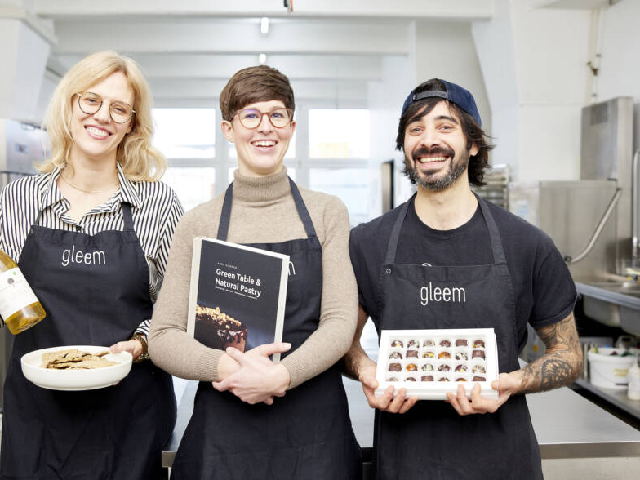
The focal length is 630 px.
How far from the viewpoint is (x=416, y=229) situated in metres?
1.58

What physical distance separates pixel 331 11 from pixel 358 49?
1.91 meters

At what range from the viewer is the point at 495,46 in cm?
564

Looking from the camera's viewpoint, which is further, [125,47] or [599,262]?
[125,47]

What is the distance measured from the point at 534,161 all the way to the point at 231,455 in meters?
4.64

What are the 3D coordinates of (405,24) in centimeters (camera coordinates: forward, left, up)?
(746, -100, 255)

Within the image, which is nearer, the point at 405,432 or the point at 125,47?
the point at 405,432

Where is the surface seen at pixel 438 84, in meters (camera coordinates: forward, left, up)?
(1.57, -0.29, 0.39)

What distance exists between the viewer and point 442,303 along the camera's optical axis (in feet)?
4.93

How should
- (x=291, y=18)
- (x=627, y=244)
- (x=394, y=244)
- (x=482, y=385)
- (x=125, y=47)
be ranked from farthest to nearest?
(x=125, y=47) > (x=291, y=18) > (x=627, y=244) > (x=394, y=244) > (x=482, y=385)

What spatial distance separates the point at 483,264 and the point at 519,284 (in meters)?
0.10

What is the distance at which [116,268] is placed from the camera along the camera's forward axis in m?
1.61

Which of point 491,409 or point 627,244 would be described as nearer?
point 491,409

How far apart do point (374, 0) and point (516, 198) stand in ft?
7.16

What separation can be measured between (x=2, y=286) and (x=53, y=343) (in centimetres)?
23

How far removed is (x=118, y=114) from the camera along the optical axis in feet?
5.50

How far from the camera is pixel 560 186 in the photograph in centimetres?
496

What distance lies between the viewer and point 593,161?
5.14m

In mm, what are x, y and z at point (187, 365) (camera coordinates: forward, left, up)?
(1356, 287, -271)

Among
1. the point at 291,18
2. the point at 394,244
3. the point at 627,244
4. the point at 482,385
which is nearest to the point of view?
the point at 482,385

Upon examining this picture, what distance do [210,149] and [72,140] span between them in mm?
10460

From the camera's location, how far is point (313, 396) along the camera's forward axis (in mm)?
1468

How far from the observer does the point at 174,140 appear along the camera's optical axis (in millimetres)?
11848
